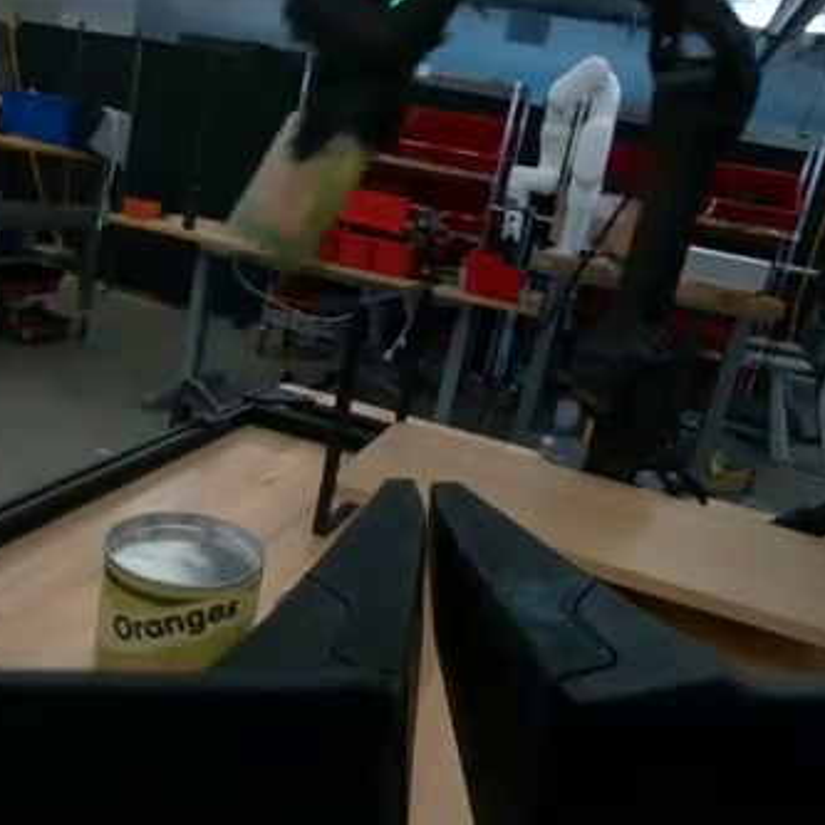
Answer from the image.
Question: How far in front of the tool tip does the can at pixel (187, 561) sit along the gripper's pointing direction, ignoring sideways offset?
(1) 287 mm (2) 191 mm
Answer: 2

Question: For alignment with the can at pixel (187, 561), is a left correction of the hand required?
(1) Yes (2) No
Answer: 1

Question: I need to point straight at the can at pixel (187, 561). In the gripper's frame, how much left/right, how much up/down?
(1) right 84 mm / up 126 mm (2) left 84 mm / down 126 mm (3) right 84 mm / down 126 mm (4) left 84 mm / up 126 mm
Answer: 2

